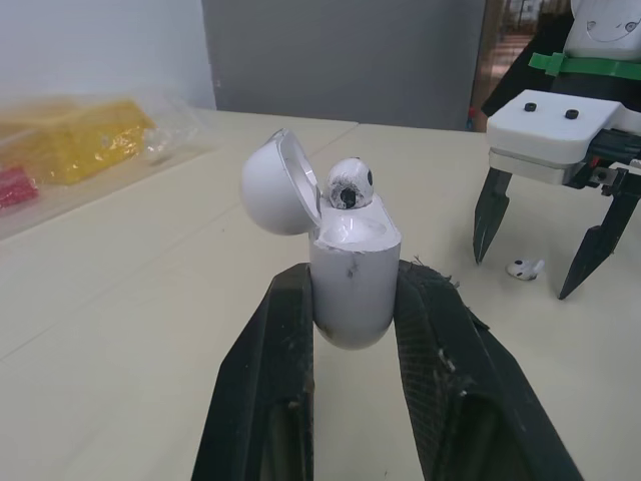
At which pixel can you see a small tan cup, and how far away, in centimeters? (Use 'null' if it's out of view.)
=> null
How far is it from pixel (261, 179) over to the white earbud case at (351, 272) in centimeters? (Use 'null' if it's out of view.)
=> 2.6
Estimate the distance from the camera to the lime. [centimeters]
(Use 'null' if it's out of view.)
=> null
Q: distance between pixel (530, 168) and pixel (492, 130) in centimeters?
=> 2.5
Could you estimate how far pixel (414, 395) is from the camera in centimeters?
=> 7.4
